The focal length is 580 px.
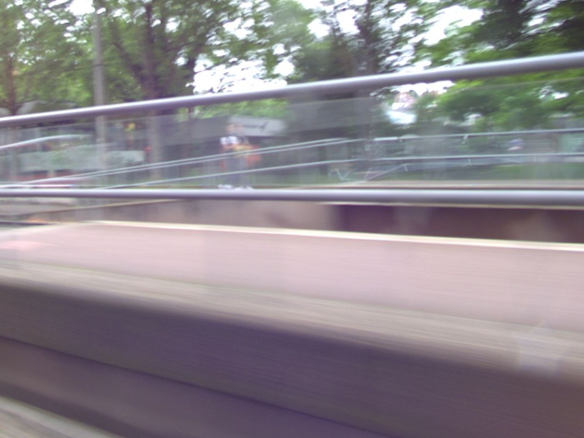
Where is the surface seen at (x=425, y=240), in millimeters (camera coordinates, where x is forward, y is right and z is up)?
(11565, 2393, -365)

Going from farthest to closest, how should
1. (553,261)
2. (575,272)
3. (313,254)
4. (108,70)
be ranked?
1. (108,70)
2. (313,254)
3. (553,261)
4. (575,272)

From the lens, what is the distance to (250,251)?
14.6ft

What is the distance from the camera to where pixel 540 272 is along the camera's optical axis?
356 cm

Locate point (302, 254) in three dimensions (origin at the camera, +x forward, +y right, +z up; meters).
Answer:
(4.25, 0.06, -0.24)

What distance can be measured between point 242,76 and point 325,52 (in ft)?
52.0

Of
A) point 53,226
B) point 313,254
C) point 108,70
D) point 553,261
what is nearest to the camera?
point 553,261

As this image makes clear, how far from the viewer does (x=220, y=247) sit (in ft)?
15.2

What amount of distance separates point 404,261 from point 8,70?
28331 mm

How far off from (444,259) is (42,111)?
35.8 metres

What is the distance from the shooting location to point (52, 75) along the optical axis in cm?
3463

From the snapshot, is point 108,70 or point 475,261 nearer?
point 475,261

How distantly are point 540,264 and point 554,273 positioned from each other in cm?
28

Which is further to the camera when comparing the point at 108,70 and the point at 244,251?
the point at 108,70

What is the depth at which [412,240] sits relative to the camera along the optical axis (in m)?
11.6

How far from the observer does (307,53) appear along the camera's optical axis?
84.1 ft

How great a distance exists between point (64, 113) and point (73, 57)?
3.69 m

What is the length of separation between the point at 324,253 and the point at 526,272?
4.17ft

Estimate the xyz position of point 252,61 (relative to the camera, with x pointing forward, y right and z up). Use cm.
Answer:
(3794, -261, 1005)

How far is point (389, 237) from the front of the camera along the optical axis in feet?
38.9

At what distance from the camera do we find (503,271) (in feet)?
11.7

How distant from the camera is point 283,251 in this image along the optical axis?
4.33 metres

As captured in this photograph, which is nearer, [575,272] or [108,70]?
[575,272]
